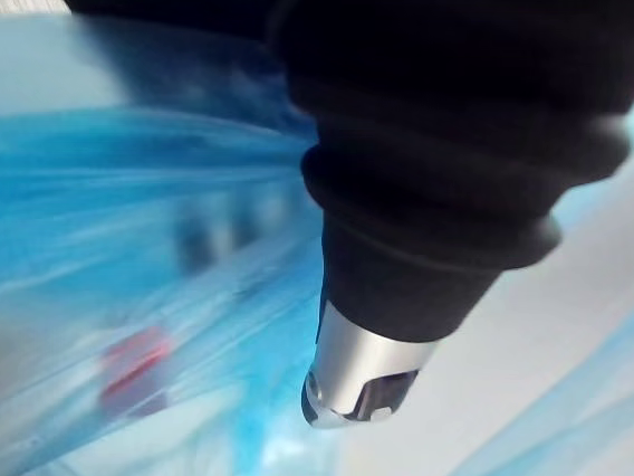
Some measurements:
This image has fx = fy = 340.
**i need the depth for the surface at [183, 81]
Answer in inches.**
6.3

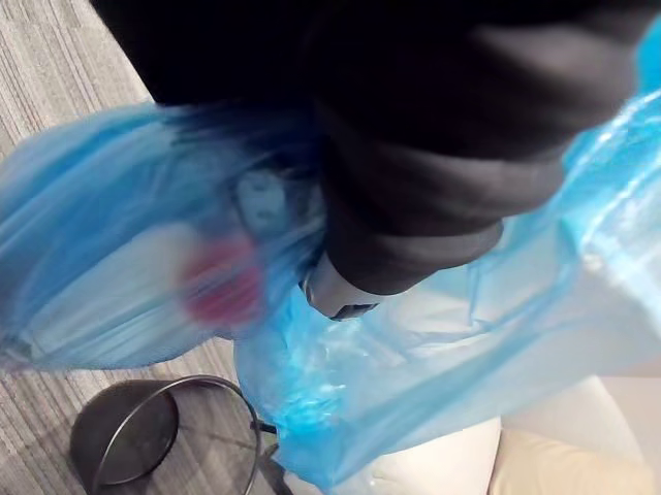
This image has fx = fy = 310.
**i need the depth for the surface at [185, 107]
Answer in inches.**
3.5

